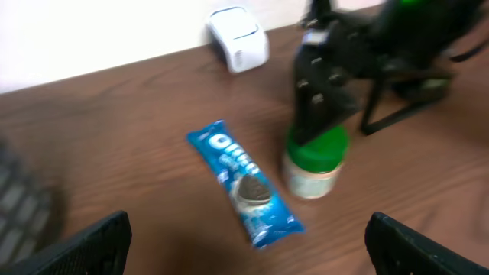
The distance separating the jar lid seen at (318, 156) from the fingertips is 17 cm.
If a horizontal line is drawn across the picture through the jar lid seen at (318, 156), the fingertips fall below it.
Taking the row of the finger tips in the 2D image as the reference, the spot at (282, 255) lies below it.
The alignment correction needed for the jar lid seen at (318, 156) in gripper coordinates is 7 cm right and 6 cm down.
